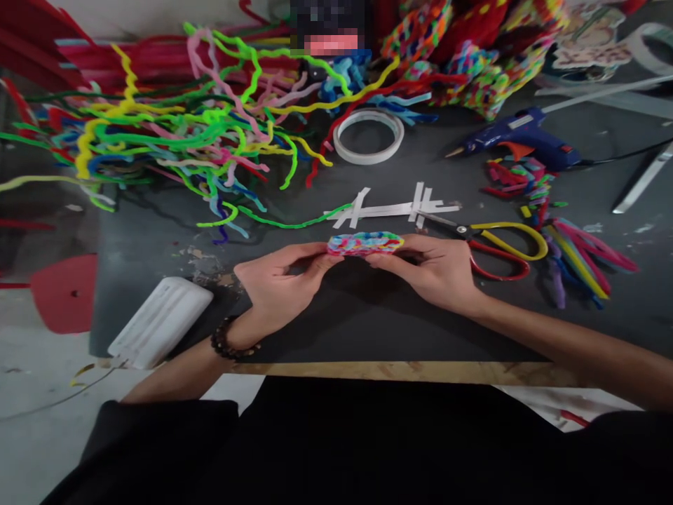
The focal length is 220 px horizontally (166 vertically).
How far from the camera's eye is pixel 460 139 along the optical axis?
0.30 metres

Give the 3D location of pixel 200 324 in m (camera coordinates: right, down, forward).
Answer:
(-0.187, 0.132, 0.301)

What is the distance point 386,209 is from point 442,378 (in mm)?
291

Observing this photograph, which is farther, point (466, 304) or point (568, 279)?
point (568, 279)

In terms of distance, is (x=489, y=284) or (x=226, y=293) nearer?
(x=489, y=284)

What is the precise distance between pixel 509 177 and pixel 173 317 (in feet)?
1.57

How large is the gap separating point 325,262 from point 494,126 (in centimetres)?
29.4

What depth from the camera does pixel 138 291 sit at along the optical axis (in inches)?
12.55

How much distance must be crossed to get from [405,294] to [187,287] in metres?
0.28

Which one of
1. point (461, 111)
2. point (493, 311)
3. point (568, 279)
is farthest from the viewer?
point (461, 111)

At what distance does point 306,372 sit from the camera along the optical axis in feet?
0.93

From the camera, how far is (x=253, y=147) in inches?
11.13

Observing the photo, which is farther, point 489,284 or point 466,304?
point 489,284

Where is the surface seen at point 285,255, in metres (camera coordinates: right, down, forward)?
(-0.048, 0.004, 0.206)

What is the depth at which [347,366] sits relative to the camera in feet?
0.92

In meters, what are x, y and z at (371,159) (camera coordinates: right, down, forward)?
(0.046, -0.162, 0.298)

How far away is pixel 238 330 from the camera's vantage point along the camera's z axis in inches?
9.27

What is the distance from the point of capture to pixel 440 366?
0.27m

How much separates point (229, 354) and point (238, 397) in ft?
3.74

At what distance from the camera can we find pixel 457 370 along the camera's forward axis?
0.27 meters

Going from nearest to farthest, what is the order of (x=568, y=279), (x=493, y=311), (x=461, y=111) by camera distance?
1. (x=493, y=311)
2. (x=568, y=279)
3. (x=461, y=111)

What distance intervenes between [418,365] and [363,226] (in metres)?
0.24

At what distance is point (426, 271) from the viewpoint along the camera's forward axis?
0.22 m
